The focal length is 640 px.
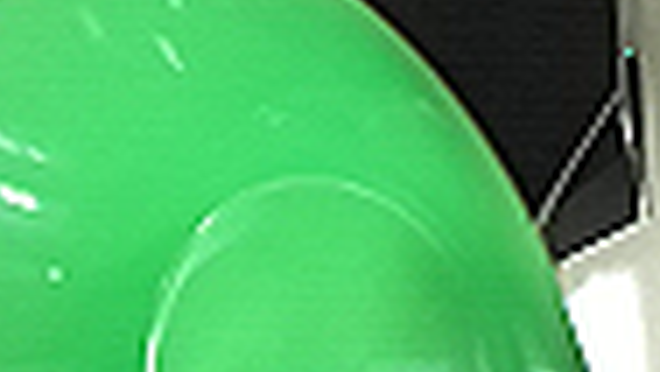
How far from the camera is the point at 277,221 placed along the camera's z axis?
196mm

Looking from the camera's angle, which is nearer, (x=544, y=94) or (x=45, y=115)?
(x=45, y=115)

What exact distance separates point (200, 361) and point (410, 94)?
109 millimetres

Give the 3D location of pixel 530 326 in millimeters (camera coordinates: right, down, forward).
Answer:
(41, 29, 127)

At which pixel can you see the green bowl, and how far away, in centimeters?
[193,221], 20.9 centimeters

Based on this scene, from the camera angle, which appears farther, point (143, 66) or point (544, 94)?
point (544, 94)

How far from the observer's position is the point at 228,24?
0.169 metres

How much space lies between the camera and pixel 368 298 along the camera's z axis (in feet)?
0.591

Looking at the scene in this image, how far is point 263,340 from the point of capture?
0.194 m

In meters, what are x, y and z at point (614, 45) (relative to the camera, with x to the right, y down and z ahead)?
(0.188, -0.093, 0.394)

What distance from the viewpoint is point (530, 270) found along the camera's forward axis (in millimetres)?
128

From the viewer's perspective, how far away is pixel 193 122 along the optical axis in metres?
0.195

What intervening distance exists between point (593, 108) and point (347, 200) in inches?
10.64

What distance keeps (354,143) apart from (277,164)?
0.107ft

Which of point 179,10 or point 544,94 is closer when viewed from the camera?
point 179,10

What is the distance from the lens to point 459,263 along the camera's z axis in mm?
153

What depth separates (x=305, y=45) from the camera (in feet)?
0.518
